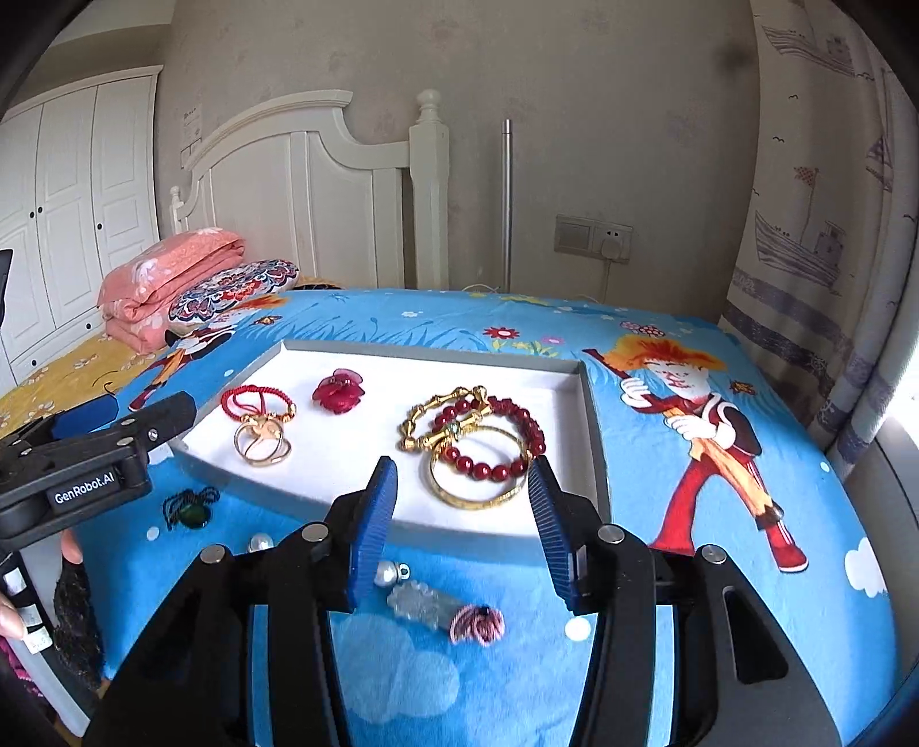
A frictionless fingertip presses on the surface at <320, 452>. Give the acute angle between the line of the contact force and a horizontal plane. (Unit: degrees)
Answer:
roughly 89°
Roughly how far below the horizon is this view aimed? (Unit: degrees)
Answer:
roughly 31°
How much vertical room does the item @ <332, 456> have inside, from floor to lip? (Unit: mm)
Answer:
roughly 28 millimeters
